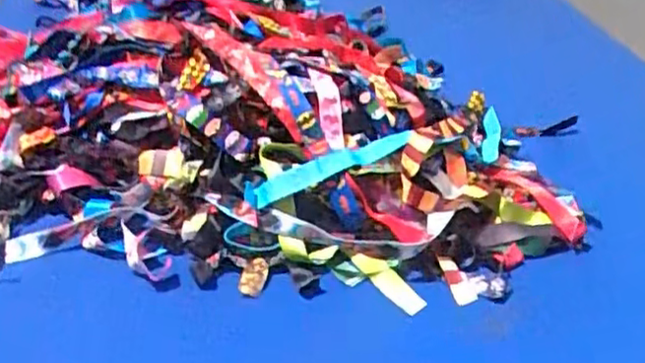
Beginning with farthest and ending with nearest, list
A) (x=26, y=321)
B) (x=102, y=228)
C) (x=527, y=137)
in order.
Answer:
(x=527, y=137) > (x=102, y=228) > (x=26, y=321)

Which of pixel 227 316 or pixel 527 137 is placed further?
pixel 527 137

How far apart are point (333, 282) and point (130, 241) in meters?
0.179

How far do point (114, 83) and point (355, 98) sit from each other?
0.737 feet

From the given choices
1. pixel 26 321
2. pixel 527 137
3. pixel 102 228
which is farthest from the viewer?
pixel 527 137

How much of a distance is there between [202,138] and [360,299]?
19.5cm

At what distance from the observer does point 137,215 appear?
61.6 cm

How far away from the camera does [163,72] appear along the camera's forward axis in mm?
616

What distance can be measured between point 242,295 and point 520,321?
0.756 feet

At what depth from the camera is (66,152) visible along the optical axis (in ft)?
2.086

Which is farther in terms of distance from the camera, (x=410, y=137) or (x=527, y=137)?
(x=527, y=137)

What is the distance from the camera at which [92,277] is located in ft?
1.864

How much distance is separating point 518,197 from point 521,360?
0.621 feet

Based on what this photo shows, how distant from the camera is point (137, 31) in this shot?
66.8 centimetres

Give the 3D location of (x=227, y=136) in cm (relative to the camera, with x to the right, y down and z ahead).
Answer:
(-8.2, -3.9, 58.7)

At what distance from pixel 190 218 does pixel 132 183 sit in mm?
71

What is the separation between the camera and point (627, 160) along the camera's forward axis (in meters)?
0.788

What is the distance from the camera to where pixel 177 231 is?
1.978 feet

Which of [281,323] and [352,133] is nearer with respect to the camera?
[281,323]

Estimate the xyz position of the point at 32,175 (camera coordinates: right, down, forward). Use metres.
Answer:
(-0.264, -0.006, 0.617)

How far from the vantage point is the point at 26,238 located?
22.64 inches

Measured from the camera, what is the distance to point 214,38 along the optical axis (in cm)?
61.7

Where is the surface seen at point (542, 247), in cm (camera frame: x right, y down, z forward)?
(20.8, 6.2, 63.9)
